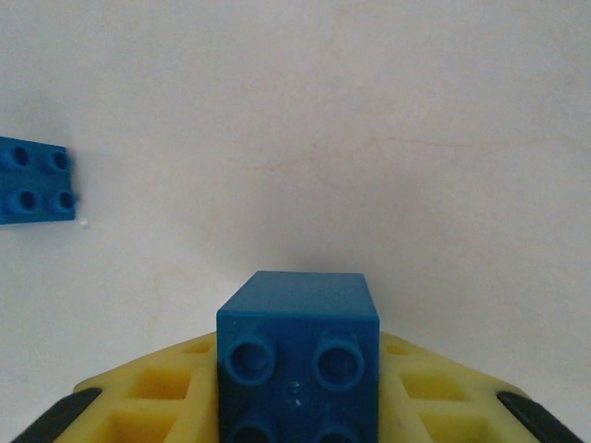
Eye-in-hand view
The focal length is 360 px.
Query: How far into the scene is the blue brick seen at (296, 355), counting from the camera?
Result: 68 millimeters.
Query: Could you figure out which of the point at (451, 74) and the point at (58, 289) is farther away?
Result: The point at (58, 289).
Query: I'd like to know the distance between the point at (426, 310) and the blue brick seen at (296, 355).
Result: 66 millimeters.
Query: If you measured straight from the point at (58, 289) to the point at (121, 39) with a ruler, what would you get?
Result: 109 millimeters.
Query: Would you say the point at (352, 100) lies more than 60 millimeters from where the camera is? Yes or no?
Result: Yes.
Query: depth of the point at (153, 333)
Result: 146 millimeters.
